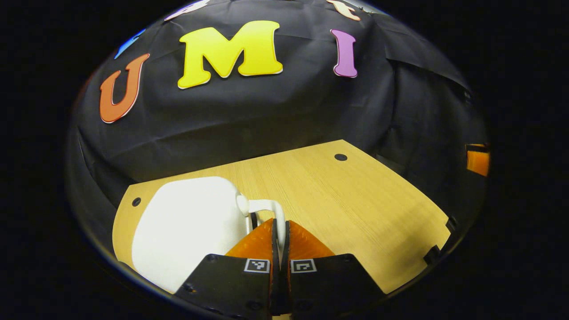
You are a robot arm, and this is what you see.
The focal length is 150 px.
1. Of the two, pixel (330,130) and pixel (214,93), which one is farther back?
Pixel (330,130)
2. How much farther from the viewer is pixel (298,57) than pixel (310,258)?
Around 31.3 centimeters
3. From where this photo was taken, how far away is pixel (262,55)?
Around 34.1 centimeters
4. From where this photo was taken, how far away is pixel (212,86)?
Around 35.0 centimeters
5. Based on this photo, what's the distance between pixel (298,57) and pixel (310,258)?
Around 60.1 centimeters
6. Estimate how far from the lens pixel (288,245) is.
Around 9.2 centimeters
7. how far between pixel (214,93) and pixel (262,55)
Around 21.8 centimeters
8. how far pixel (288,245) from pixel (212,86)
Around 49.1 centimeters
